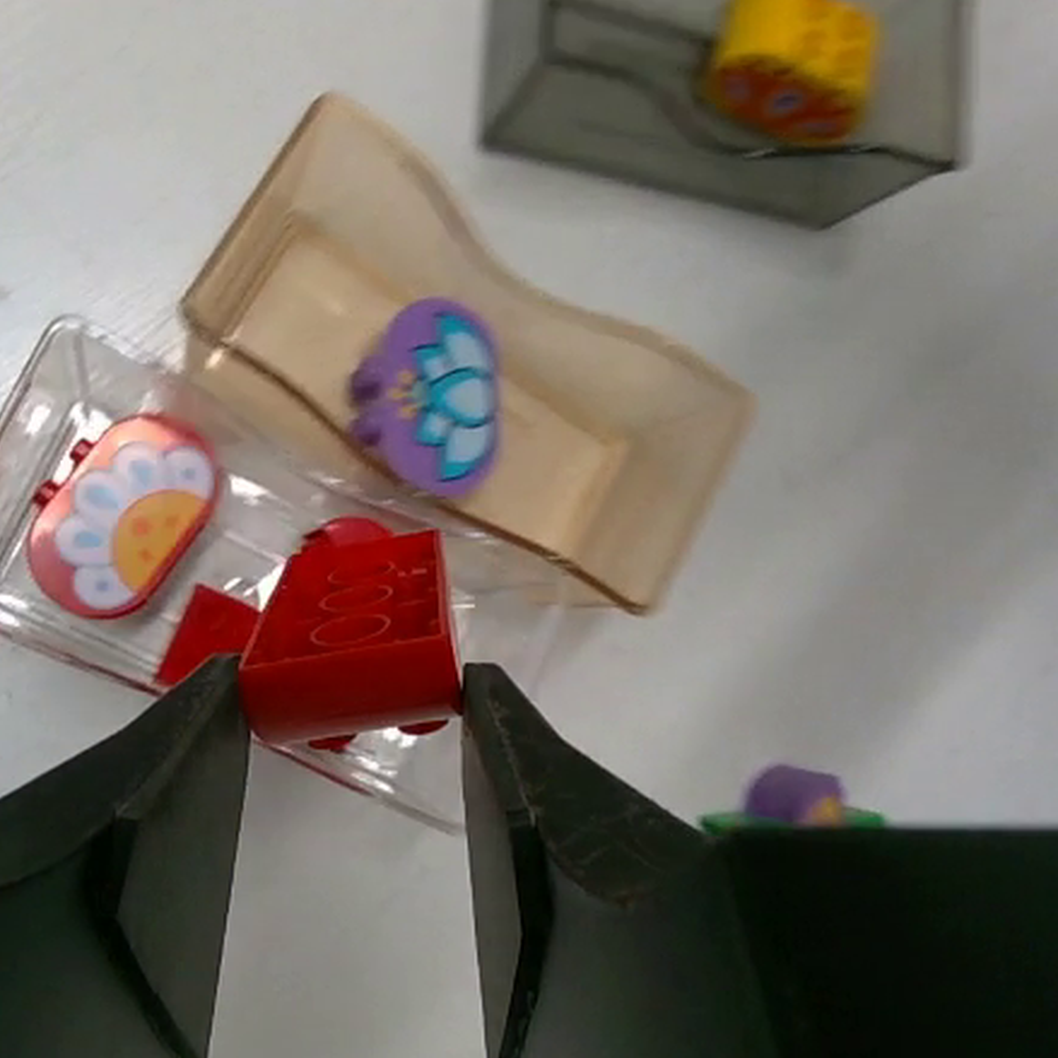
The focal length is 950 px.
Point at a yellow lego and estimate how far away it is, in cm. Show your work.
Pixel: (789, 71)
Edges: (722, 35), (869, 91)
Span in pixels = sqrt((869 - 722)^2 + (91 - 35)^2) = 157 px
Real span ≈ 5.8 cm
Depth = focal length * real span / span in pixels = 950 * 5.8 / 157 = 35.1 cm
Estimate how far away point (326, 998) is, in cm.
31.3
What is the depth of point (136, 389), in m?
0.306
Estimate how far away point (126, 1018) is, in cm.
8.2
